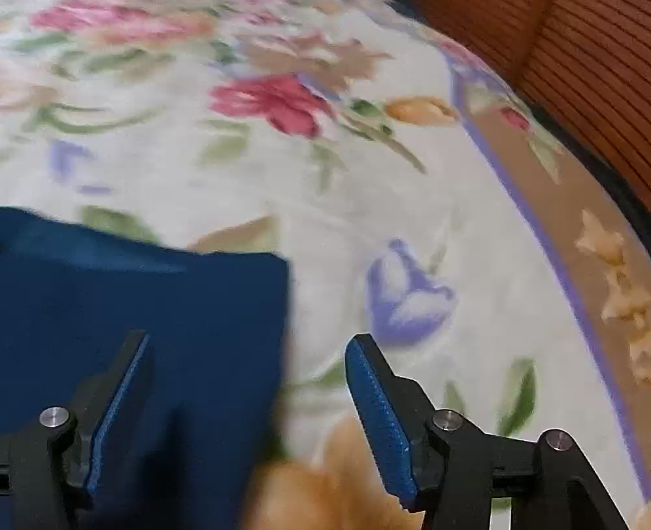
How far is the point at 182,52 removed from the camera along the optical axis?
17.76 inches

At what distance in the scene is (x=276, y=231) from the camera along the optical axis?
28.0 centimetres

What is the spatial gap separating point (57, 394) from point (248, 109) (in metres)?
0.323

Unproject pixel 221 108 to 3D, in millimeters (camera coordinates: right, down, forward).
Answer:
(-101, -158, 375)

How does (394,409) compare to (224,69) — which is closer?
(394,409)

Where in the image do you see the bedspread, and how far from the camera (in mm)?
(391, 195), 347 mm

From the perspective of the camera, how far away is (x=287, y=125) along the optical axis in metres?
0.377

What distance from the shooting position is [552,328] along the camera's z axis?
10.92 inches

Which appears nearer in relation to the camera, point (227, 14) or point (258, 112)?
point (258, 112)

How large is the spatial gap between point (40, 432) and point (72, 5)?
0.858m

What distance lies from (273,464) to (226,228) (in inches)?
6.32

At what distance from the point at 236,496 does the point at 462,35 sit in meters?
1.099

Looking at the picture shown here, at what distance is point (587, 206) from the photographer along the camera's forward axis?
0.356 meters

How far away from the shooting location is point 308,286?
0.839 ft

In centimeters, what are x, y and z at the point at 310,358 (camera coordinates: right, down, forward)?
(-0.8, 5.3, 22.4)

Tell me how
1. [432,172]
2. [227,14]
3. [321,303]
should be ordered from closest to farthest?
[321,303] → [432,172] → [227,14]

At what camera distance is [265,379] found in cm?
19.4

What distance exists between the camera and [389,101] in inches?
18.02
